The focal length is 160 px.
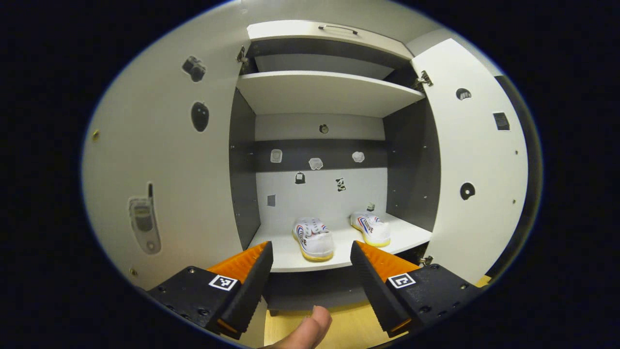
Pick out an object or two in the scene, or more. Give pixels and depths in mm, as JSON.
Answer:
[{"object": "shoe cabinet", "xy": [334, 92], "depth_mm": 334}]

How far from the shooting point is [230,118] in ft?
0.82

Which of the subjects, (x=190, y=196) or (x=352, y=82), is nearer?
(x=190, y=196)

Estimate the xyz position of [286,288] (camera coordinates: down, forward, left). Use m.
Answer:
(0.384, 0.345, 0.071)

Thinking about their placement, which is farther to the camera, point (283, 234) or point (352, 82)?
point (283, 234)

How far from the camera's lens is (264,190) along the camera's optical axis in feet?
1.57

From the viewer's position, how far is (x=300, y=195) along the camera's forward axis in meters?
0.50

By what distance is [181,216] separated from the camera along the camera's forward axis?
3.83 inches

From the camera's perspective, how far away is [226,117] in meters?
0.20

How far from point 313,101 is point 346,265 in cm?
47.1

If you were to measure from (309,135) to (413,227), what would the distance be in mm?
470

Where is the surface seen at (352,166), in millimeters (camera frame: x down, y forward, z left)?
(-41, 521, -148)

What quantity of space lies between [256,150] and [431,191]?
0.53 m

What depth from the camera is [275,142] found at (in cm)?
46.8

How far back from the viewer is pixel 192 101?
0.10m

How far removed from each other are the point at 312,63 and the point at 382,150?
434 millimetres

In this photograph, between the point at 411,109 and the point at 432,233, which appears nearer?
the point at 432,233

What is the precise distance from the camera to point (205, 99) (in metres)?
0.13
